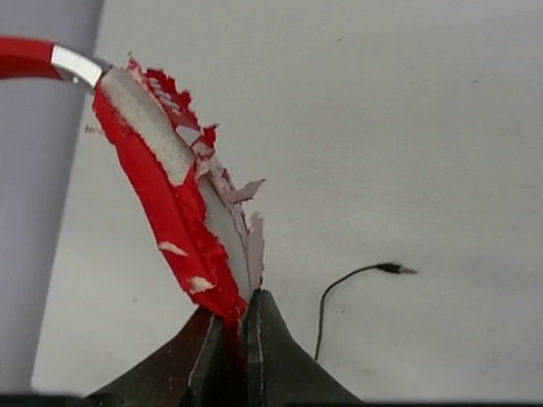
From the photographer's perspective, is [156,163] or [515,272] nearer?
[156,163]

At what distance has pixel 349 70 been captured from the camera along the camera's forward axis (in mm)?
516

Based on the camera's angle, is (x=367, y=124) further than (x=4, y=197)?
No

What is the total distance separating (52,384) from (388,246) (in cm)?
62.3

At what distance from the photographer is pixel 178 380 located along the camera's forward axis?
8.1cm

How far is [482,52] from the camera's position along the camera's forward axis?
1.404 feet

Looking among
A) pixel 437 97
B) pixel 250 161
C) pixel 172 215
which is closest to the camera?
pixel 172 215

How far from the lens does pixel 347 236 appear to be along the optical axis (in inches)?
19.13

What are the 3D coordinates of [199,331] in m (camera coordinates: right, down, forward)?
(-0.014, 0.025, 0.105)

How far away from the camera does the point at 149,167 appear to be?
12.2cm

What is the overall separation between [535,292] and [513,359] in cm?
5.0

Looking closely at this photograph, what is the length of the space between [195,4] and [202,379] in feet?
2.277

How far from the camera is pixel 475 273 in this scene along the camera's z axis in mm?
400

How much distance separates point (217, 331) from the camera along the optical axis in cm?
10.5

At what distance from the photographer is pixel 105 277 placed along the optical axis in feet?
2.481

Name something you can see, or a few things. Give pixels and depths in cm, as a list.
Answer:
- peeling padded headband (163, 178): 12.1 cm

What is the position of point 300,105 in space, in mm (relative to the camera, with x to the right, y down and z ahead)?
(30, -98, 552)

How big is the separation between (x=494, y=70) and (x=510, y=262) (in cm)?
14.9
